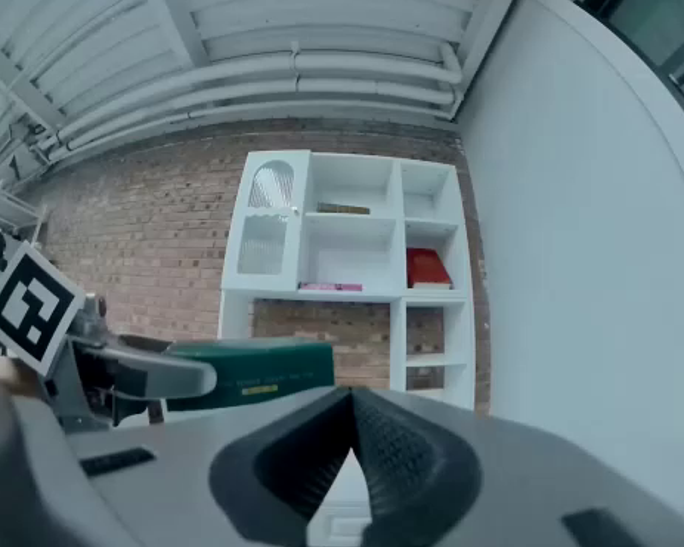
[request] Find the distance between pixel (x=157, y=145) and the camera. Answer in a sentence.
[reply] It's 1376 mm away.
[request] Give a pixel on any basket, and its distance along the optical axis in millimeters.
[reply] I can't spot any basket.
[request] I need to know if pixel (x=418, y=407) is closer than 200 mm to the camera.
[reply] yes
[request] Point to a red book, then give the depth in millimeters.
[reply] (x=427, y=265), 978 mm
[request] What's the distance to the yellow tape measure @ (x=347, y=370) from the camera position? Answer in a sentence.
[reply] No yellow tape measure in view, so I can't say.
